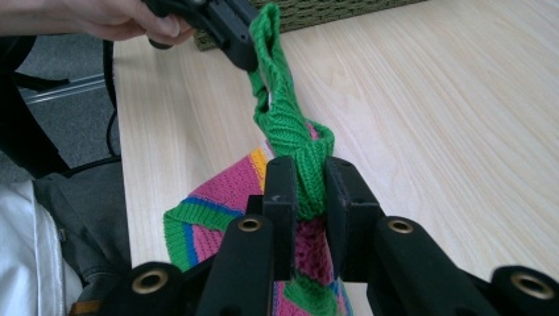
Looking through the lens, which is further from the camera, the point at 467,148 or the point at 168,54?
the point at 168,54

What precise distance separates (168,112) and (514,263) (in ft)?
1.17

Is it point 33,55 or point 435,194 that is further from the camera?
point 33,55

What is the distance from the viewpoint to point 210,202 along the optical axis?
0.795 feet

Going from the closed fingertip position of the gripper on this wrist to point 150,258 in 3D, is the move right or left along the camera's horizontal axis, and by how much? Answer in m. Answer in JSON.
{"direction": "left", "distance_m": 0.117}

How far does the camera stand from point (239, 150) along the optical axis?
29.0 centimetres

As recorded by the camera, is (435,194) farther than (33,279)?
No

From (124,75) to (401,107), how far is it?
1.066 ft

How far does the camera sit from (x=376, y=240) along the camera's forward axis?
0.07 meters

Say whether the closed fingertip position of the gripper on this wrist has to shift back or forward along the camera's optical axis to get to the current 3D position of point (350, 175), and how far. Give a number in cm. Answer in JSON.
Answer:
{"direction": "back", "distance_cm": 2.5}

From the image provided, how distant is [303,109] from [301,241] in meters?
0.23

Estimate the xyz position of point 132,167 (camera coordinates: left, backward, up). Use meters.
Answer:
(0.145, -0.283, -0.010)

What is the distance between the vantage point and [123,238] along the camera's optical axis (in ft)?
1.16

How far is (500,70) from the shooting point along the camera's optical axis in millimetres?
334

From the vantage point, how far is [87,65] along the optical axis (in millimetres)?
1294

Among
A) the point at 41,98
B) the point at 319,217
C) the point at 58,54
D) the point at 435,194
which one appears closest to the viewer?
the point at 319,217

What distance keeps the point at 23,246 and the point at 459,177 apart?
1.459ft

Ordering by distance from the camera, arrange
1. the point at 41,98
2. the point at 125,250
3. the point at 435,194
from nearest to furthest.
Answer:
the point at 435,194, the point at 125,250, the point at 41,98

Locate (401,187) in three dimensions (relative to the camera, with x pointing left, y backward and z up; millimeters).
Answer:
(-114, -266, -28)

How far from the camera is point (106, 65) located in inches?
13.88

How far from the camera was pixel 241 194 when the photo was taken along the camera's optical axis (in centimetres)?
24.2

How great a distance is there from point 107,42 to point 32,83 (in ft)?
3.78

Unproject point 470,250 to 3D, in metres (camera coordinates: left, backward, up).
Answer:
(-0.159, -0.237, -0.078)

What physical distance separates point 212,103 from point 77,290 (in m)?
0.25

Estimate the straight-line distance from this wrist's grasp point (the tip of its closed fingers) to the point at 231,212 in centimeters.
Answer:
13.8

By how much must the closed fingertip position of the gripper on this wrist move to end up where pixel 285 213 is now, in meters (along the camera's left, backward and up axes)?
(0.007, 0.041, -0.007)

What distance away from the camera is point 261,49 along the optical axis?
14.3 cm
